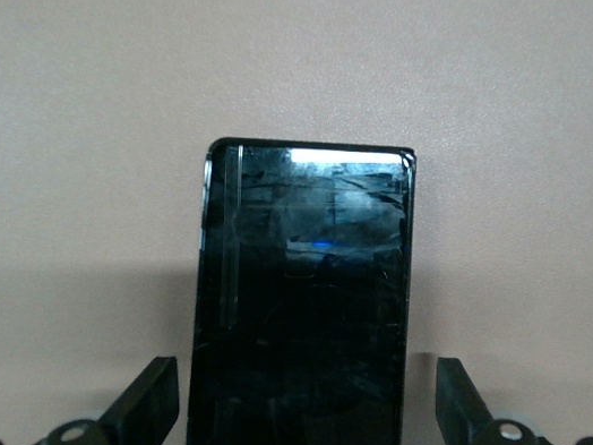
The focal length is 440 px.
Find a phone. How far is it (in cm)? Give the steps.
Position in the image: (303, 265)
Opposite edges: (197, 302), (407, 314)
Size in pixels = √((407 - 197)² + (314 - 302)²) = 210 px
Physical size ≈ 6.7 cm
Depth = focal length × physical size / size in pixels = 440 × 6.7 / 210 = 14.0 cm
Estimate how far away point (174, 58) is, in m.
0.154
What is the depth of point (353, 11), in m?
0.156
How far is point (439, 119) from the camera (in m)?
0.156
